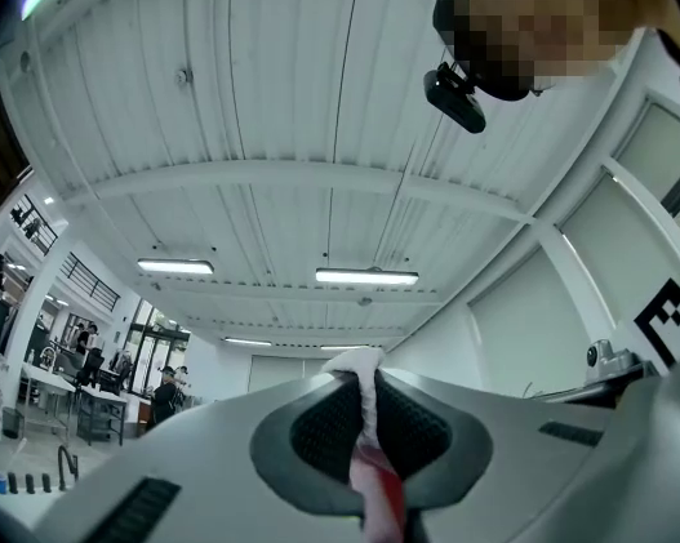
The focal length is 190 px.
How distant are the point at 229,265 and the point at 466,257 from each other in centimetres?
333.5

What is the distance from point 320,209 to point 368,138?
80.2 centimetres

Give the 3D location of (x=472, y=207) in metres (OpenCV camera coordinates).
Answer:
(1.227, -0.612, 1.519)

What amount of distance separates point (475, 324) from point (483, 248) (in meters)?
1.312

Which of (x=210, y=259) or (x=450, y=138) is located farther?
(x=210, y=259)

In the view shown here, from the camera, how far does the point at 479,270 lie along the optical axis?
7.417 ft

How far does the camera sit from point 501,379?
6.254 feet

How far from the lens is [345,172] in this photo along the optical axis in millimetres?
1431

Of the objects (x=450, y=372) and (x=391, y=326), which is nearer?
(x=450, y=372)

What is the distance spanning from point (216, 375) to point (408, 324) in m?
5.413

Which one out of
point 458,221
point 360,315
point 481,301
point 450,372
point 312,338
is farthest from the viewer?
point 312,338

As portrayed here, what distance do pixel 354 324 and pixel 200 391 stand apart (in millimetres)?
4776

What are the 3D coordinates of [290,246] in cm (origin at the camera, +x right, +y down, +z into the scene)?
(-58.9, -29.2, 231.9)

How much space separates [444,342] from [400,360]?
229.4 centimetres

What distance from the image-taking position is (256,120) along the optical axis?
1.207 metres

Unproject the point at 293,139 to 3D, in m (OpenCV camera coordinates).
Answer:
(-0.381, -1.013, 1.341)

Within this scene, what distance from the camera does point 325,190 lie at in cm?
170.5

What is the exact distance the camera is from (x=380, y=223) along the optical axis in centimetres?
198.9

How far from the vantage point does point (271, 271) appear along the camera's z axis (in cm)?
272.9

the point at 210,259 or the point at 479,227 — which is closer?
the point at 479,227

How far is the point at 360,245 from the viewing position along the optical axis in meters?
2.281

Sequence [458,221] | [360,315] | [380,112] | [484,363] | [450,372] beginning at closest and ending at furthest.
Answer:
[380,112] → [458,221] → [484,363] → [450,372] → [360,315]

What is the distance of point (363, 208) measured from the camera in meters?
1.846
